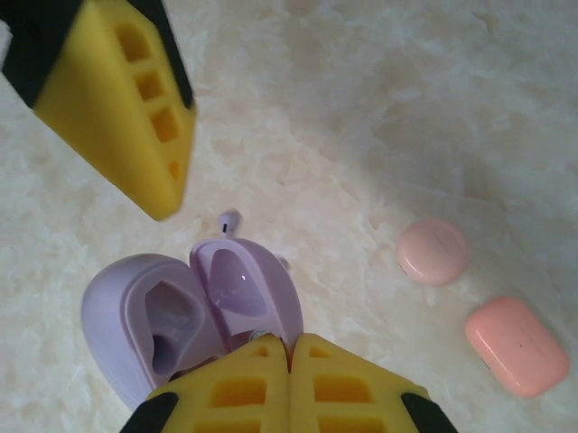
Looking through the camera, the closed coral case located at (517, 345) is about 8.9 in away.
The true width of the closed pale pink case located at (434, 251) is 1.9 in.
Of the purple charging case located at (194, 311) and the closed pale pink case located at (434, 251), the one sitting further away is the closed pale pink case.
